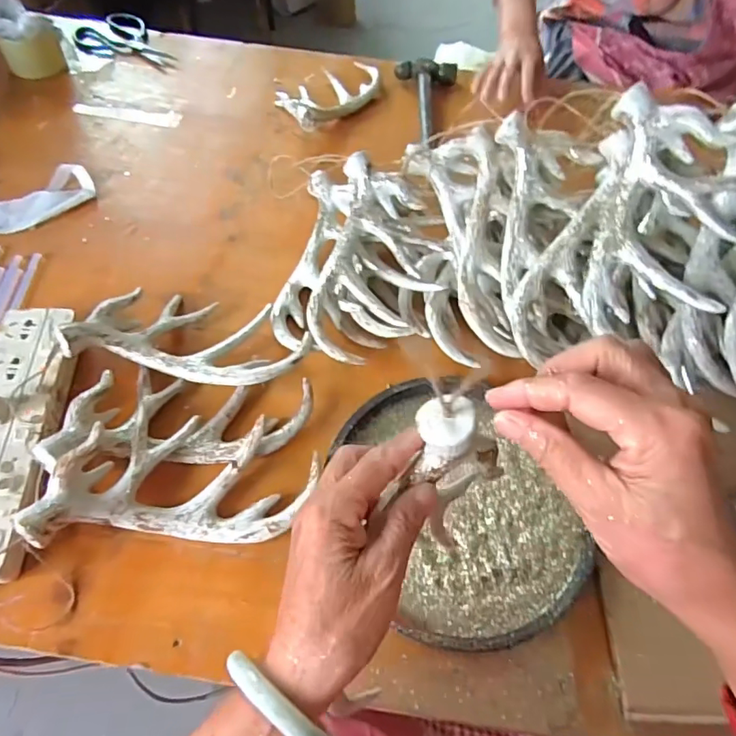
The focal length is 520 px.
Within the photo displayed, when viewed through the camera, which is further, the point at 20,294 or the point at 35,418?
the point at 20,294

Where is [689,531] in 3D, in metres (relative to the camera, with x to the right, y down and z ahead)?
(0.129, 0.066, 0.211)

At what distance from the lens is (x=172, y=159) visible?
0.723m

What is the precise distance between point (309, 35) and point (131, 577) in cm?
256.9

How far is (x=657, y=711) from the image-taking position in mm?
376

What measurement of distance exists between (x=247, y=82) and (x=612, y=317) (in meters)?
0.701

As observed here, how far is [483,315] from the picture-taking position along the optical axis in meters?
0.517

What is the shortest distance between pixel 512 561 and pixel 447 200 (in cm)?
37.0

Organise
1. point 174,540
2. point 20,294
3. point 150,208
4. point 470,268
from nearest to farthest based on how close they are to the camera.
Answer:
point 174,540
point 470,268
point 20,294
point 150,208

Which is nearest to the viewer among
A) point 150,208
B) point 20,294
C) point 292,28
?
point 20,294

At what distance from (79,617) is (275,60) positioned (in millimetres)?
857

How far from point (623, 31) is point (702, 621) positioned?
1.099 meters

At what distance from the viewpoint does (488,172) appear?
1.745ft

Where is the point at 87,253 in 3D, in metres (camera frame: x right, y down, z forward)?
(-0.335, -0.137, 0.627)

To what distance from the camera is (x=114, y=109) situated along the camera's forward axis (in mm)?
789

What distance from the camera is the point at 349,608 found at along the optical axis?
24.5cm

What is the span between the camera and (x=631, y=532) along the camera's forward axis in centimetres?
22.0

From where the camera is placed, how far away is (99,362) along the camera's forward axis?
0.536 meters

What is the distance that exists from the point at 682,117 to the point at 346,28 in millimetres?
2447

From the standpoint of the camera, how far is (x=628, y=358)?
9.59 inches

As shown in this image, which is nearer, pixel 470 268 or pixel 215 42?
pixel 470 268

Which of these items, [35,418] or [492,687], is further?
[35,418]

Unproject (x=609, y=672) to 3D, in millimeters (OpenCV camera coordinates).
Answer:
(187, 235, 405)
